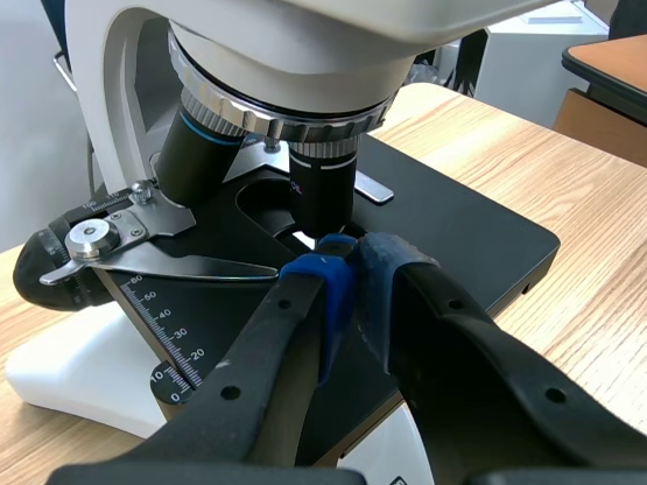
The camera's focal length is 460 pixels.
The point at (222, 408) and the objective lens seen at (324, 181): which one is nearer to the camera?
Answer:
the point at (222, 408)
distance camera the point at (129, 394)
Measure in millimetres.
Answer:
268 millimetres
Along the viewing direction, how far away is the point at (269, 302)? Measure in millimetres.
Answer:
95 millimetres
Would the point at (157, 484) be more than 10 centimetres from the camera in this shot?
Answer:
no
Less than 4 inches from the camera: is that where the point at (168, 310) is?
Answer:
no
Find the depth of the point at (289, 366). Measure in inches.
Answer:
3.2 inches
